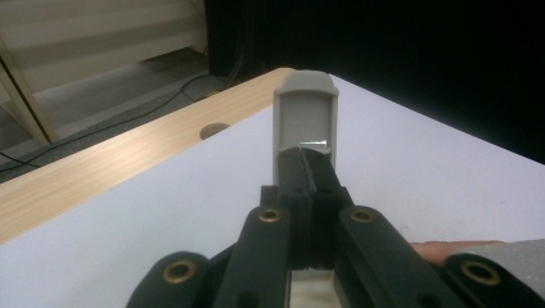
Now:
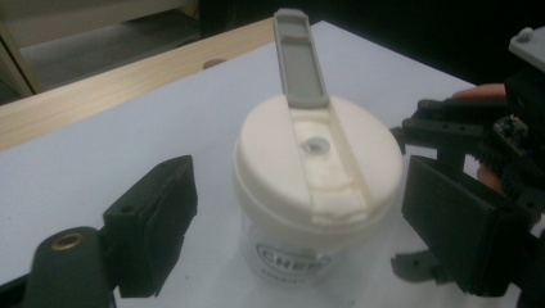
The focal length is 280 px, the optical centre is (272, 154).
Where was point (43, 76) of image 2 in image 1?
[56, 116]
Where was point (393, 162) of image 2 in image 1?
out of view
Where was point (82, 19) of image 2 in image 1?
[95, 63]
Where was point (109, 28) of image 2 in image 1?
[122, 67]
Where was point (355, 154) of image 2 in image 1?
out of view
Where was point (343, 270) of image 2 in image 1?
out of view
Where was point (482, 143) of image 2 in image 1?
out of view
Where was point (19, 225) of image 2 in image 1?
out of view
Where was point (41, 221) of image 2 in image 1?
out of view
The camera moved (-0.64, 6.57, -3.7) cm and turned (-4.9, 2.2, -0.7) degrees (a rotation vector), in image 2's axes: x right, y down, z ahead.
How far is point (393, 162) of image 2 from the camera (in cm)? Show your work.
Match in image 1: out of view, so can't triangulate
Estimated depth ~ 12.7 cm
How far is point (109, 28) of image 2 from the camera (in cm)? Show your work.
Match in image 1: (122, 67)
Lens distortion: small
Corrected for the turn = (122, 67) rotated by (4.9, -2.2, 0.7) degrees = (104, 36)
Parallax in y = 36 - 28 = 8 px, too small to triangulate
Estimated depth ~ 172.0 cm
